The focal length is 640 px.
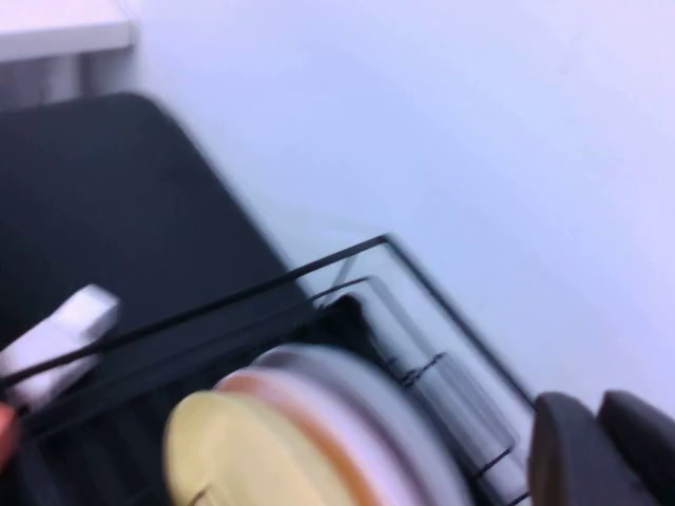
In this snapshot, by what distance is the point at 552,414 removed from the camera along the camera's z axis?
0.105 metres

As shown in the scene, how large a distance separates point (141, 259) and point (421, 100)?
265 mm

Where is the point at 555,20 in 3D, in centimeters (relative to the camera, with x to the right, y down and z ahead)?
(12.0, -13.4, 35.1)

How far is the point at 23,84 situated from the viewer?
2.569ft

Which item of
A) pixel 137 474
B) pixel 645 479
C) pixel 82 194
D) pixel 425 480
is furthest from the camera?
pixel 82 194

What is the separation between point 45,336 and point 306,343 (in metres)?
0.195

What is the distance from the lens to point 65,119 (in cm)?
60.2

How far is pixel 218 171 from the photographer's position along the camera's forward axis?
624 millimetres

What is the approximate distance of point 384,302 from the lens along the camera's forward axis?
1.848 ft

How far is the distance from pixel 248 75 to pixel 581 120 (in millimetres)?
320

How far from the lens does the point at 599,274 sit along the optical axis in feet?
1.317

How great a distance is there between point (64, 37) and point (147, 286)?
0.360m

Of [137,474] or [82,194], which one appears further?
[82,194]

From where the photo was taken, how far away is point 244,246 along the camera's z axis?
57.9cm

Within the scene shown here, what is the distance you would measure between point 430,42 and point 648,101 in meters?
0.144

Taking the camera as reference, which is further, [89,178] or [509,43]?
[89,178]

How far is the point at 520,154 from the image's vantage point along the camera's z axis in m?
0.405

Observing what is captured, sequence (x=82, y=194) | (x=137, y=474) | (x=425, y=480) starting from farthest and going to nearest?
(x=82, y=194) > (x=137, y=474) > (x=425, y=480)

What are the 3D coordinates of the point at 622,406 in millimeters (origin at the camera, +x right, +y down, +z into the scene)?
(48, 23, 108)

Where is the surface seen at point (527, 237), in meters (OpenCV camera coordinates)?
(0.129, -0.019, 0.430)

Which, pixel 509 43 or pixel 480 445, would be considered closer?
pixel 509 43

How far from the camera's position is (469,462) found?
518mm

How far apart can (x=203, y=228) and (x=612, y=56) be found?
365 millimetres
